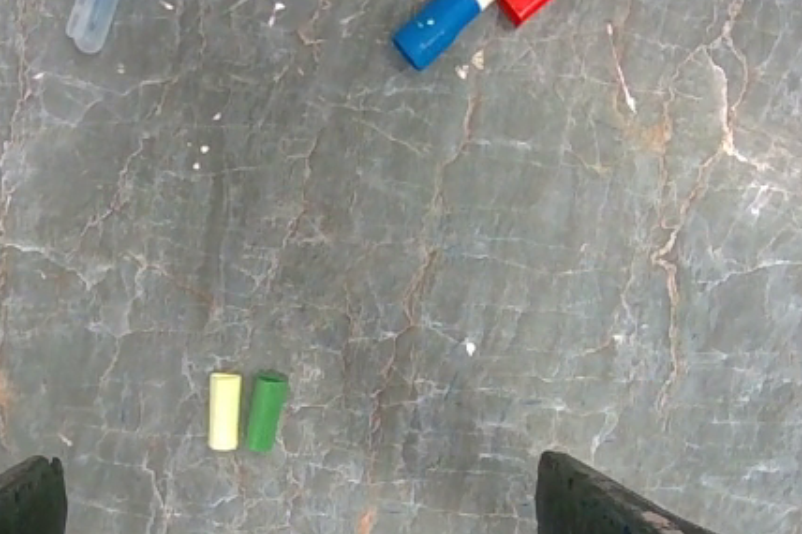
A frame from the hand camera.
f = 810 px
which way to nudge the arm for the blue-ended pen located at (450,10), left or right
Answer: right
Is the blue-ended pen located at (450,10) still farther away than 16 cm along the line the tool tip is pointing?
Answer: yes
